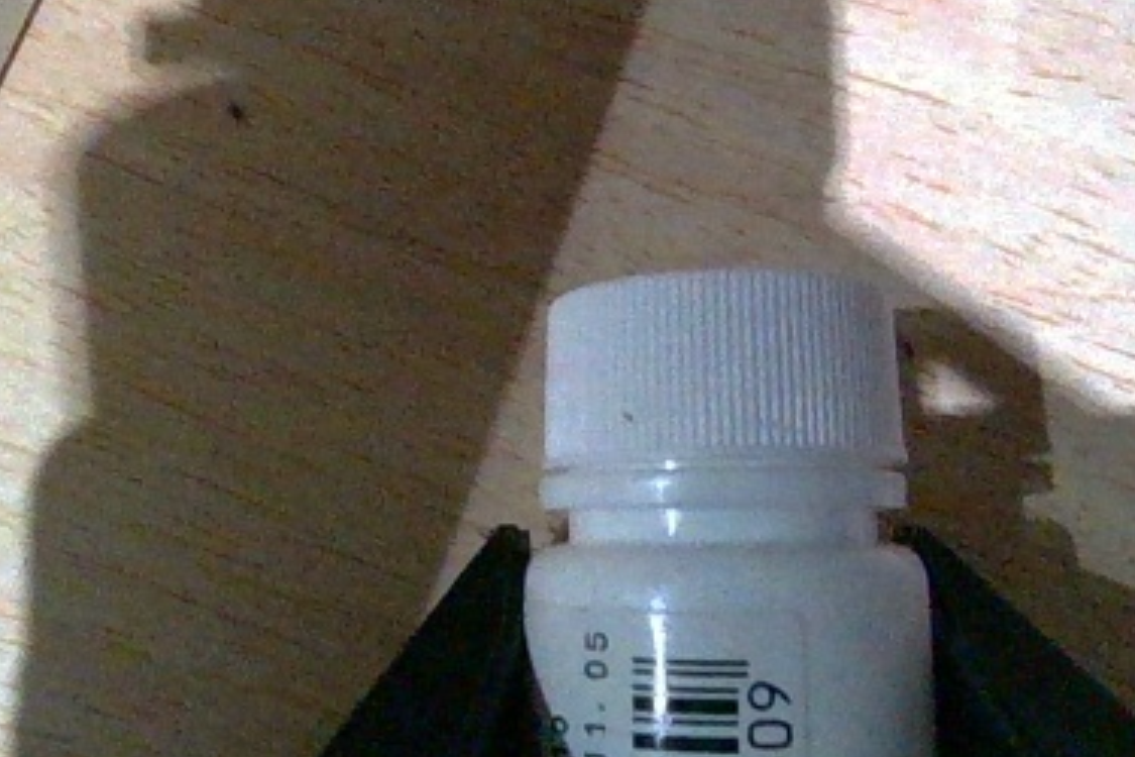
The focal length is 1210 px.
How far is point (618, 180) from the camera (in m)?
0.120
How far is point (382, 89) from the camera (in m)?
0.122
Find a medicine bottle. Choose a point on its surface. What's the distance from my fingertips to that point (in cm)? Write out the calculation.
Where the fingertips would meet: at (701, 579), depth ≈ 10.0 cm
Medicine bottle: at (727, 749), depth ≈ 7.7 cm
Ahead = object depth - fingertip depth = 7.7 - 10.0 = -2.3 cm
Right of the fingertips ≈ 0.0 cm
Down from the fingertips ≈ 0.6 cm
Distance = √(ahead² + right² + down²) = √((-2.3)² + 0.0² + 0.6²) = 2.4 cm
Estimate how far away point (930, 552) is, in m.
0.094
